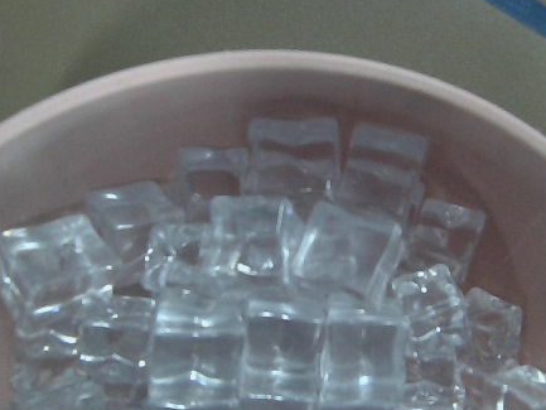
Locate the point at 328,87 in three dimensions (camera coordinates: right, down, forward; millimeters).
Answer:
(12, -26, 126)

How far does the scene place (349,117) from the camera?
0.491 ft

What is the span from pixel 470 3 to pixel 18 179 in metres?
0.162

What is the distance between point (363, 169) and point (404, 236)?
0.081ft

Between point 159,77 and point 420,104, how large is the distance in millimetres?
54

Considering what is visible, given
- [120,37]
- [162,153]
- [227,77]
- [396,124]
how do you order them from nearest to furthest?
1. [227,77]
2. [396,124]
3. [162,153]
4. [120,37]

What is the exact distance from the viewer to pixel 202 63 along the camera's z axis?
0.114m

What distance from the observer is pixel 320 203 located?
0.153 m

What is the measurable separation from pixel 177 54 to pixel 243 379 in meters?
0.114

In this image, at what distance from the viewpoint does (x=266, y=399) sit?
0.162m

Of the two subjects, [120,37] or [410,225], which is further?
[120,37]

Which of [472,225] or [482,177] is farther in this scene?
[472,225]

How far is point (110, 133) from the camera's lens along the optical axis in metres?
0.139

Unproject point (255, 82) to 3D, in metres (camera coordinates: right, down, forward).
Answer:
(-0.004, -0.026, 0.125)

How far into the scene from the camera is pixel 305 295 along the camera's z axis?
158 mm

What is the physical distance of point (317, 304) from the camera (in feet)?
0.519

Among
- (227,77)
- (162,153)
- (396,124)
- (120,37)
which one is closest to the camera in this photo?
(227,77)

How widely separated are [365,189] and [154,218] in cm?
6.1

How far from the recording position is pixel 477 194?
6.30 inches

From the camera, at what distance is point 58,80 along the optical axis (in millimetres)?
209

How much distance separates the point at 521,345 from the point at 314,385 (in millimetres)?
70

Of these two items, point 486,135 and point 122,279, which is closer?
point 486,135

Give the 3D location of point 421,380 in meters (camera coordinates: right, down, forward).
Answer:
(0.045, 0.053, 0.173)
